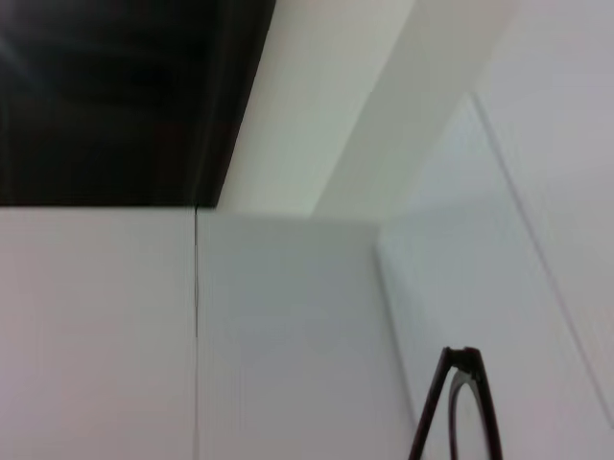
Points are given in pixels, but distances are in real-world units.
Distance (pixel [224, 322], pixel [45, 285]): 26.4 centimetres
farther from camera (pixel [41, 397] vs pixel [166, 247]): pixel [166, 247]
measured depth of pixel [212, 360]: 86.9 centimetres
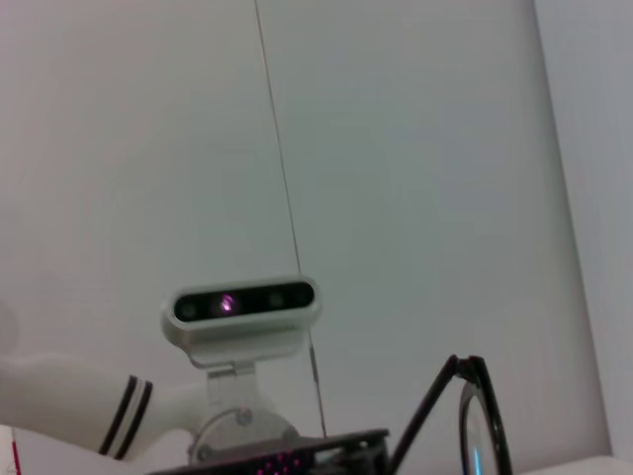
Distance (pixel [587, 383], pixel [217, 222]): 53.5 centimetres
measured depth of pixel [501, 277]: 79.3 centimetres
